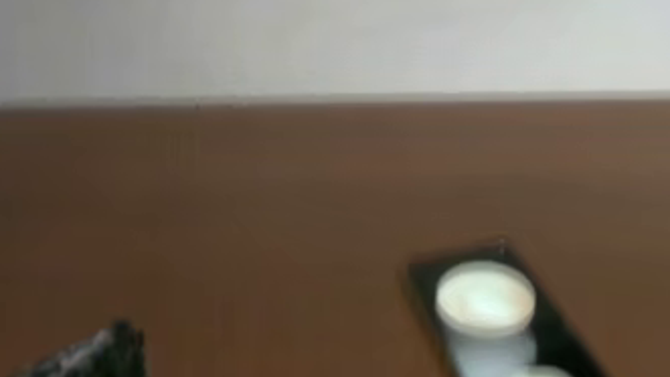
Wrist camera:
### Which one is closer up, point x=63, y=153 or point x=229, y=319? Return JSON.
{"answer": "point x=229, y=319"}

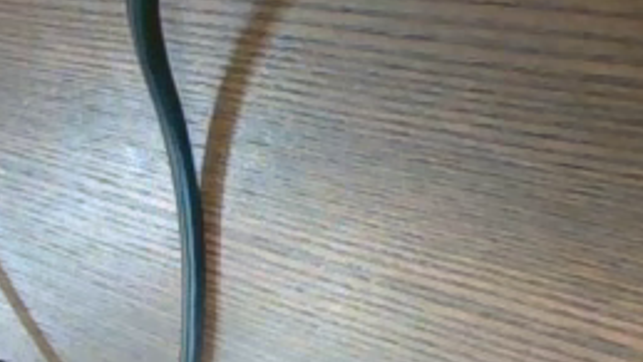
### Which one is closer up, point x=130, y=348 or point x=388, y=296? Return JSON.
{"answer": "point x=388, y=296"}

